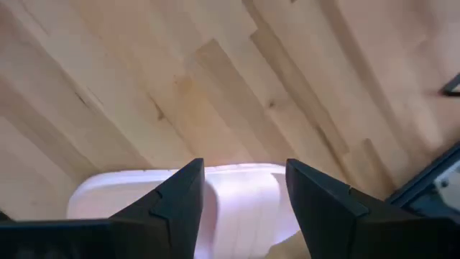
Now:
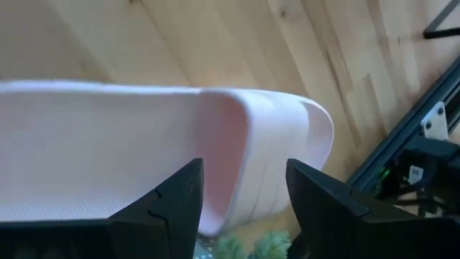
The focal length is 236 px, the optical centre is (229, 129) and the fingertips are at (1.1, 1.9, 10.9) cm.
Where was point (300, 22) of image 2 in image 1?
[287, 108]
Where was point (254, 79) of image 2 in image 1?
[249, 153]
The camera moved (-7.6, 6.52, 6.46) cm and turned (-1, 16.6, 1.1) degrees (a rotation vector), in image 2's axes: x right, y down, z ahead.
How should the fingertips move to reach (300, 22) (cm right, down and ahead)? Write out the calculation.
Match in image 1: (287, 108)
Lens distortion: small
With the camera's turn undone = (287, 108) rotated by (1, -16.6, -1.1) degrees = (217, 104)
Disparity in x = 217 - 300 = -83 px
Pixels from centre = 217 - 229 = -12 px
Depth = (focal length * move right - pixels from centre * move ahead) / disparity = (236 * (-7.6) - (-12) * 6.46) / (-83) = (-1793.6 - (-77.52)) / (-83) = -1716.08 / (-83) = 20.7 cm
Right of the camera = (x - centre x) * depth / focal length = (300 - 229) * 20.7 / 236 = 6.2 cm
Down from the camera = (y - centre y) * depth / focal length = (22 - 129) * 20.7 / 236 = -9.4 cm
Offset = (right, down, depth) - fingertips = (6.2, -9.4, 20.7) - (1.1, 1.9, 10.9) = (5.1, -11.3, 9.8) cm
If I closed now, would that point be between the fingertips? no
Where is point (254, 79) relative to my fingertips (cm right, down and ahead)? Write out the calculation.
Match in image 1: (249, 153)
Lens distortion: small
With the camera's turn undone = (249, 153) rotated by (1, -16.6, -1.1) degrees = (180, 149)
Disparity in x = 180 - 254 = -74 px
Pixels from centre = 180 - 229 = -49 px
Depth = (focal length * move right - pixels from centre * move ahead) / disparity = (236 * (-7.6) - (-49) * 6.46) / (-74) = (-1793.6 - (-316.54)) / (-74) = -1477.06 / (-74) = 20.0 cm
Right of the camera = (x - centre x) * depth / focal length = (254 - 229) * 20.0 / 236 = 2.1 cm
Down from the camera = (y - centre y) * depth / focal length = (79 - 129) * 20.0 / 236 = -4.2 cm
Offset = (right, down, depth) - fingertips = (2.1, -4.2, 20.0) - (1.1, 1.9, 10.9) = (1.0, -6.1, 9.1) cm
If I closed now, would that point be between the fingertips? no
